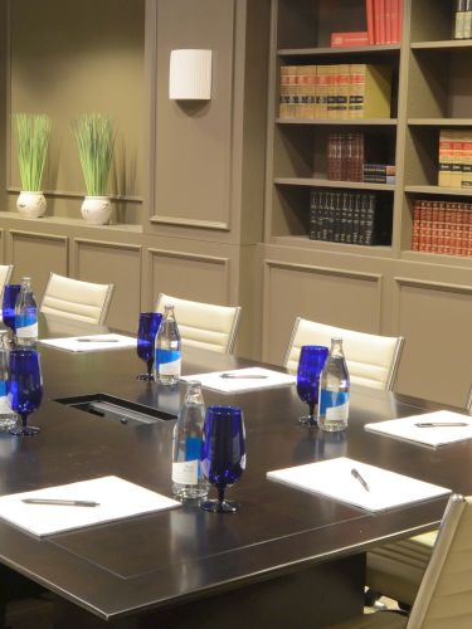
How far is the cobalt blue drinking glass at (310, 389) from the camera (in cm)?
301.2
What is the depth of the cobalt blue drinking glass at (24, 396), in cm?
275.0
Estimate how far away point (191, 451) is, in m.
2.30
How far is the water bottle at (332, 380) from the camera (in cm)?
288.5
